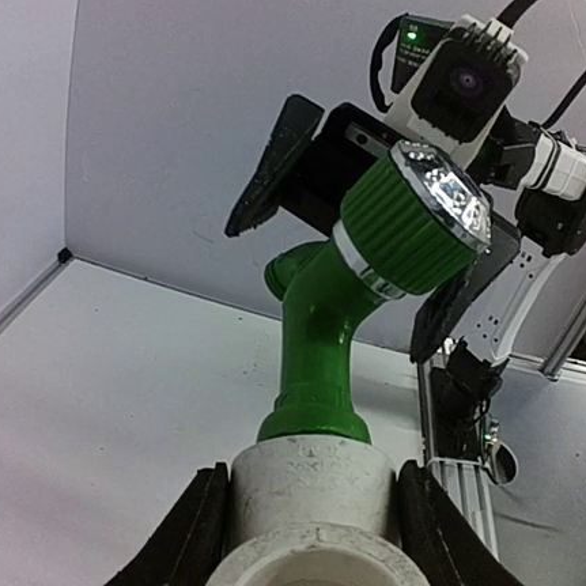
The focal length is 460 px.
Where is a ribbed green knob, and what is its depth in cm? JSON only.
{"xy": [416, 218], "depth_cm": 11.3}
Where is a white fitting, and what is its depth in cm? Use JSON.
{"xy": [310, 477], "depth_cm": 8.0}
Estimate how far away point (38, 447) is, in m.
0.489
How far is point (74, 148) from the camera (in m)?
0.785
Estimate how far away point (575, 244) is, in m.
0.531
